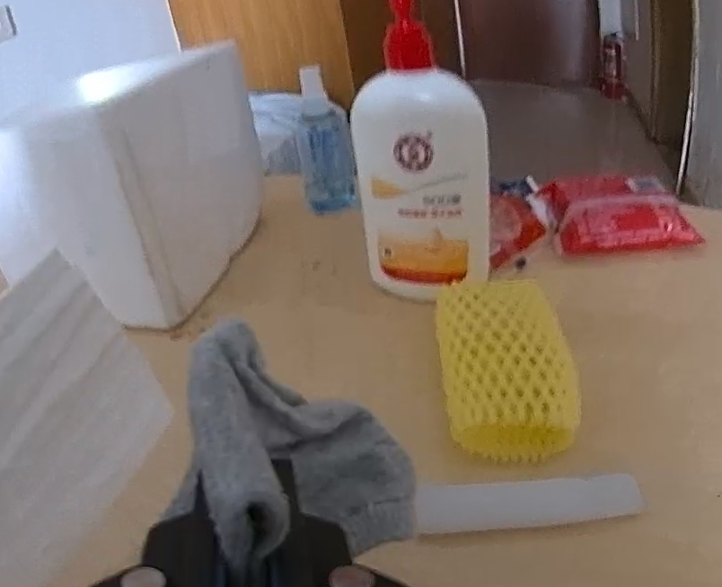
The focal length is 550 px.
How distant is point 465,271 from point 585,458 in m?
0.142

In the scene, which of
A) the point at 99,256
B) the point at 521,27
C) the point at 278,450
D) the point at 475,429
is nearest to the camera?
the point at 278,450

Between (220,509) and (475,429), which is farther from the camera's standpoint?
(475,429)

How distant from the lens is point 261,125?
4.934 feet

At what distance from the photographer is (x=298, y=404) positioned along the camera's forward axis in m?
0.132

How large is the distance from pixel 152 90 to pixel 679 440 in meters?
0.359

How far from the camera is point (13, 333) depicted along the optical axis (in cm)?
16.1

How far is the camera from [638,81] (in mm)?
2867

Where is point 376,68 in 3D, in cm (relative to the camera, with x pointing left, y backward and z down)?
(-8.1, -181.3, -77.9)

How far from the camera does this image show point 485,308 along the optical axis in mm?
294

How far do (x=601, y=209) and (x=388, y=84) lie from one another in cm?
19.4

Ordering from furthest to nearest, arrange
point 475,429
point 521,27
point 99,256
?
point 521,27 > point 99,256 > point 475,429

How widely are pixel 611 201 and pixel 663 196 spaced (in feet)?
0.169

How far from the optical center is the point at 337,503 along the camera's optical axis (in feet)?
0.429

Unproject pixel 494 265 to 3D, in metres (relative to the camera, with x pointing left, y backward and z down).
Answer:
(-0.094, -0.377, -0.020)

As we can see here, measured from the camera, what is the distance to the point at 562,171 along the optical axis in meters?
2.362

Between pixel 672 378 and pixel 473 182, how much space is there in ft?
0.533

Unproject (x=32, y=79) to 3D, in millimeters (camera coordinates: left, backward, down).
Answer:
(787, -1124, -560)

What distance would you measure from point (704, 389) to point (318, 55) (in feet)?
5.153

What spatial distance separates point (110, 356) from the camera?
7.70 inches

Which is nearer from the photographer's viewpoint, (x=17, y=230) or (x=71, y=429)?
(x=71, y=429)

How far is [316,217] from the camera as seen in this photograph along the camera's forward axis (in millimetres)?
482

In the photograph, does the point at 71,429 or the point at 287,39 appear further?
the point at 287,39
